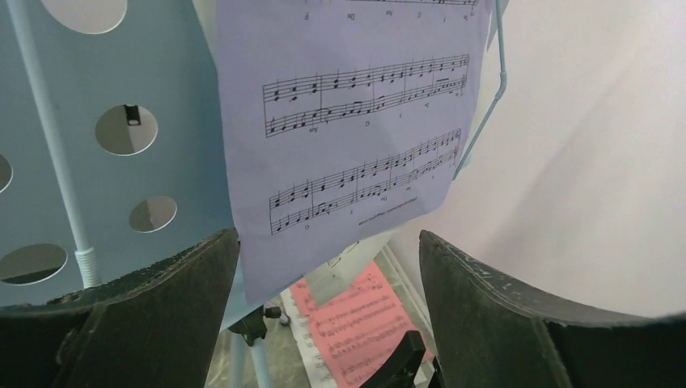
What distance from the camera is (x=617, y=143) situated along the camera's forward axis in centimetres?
44.5

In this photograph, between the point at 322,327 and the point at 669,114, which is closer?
the point at 669,114

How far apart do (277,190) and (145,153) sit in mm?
54

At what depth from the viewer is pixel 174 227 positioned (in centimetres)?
15.1

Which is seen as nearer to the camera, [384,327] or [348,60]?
[348,60]

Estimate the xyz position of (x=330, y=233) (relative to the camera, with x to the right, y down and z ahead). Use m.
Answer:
(-0.006, 0.020, 0.194)

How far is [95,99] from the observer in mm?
107

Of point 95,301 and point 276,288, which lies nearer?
point 95,301

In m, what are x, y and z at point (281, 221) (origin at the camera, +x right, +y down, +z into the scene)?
(-0.029, 0.012, 0.165)

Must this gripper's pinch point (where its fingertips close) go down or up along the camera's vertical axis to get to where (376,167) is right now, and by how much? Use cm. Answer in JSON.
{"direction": "up", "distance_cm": 3.4}

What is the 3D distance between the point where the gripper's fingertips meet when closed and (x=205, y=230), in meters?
0.06

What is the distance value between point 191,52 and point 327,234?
0.11 m

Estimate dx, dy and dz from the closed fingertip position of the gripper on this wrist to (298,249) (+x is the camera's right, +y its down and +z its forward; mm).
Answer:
(-17, 10, 32)

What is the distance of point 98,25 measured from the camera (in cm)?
9.9

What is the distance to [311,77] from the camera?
14.4 cm

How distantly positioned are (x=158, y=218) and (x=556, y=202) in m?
0.55

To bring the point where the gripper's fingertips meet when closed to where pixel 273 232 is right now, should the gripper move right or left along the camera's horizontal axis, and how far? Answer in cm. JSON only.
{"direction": "left", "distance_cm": 2.6}

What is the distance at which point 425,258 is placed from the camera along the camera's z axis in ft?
0.46

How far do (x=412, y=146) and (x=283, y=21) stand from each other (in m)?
0.12

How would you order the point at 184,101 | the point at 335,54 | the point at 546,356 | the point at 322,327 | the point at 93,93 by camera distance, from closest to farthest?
the point at 546,356 → the point at 93,93 → the point at 184,101 → the point at 335,54 → the point at 322,327

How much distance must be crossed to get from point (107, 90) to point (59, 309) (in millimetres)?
74

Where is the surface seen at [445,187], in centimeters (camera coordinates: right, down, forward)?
(8.1, -0.7, 27.3)

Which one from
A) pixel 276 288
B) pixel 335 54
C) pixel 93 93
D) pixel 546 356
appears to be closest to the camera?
pixel 546 356

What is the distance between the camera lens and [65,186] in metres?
0.11

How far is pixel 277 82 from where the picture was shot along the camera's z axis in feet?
0.44

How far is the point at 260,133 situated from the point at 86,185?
0.06m

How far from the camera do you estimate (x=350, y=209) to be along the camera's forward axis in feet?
0.65
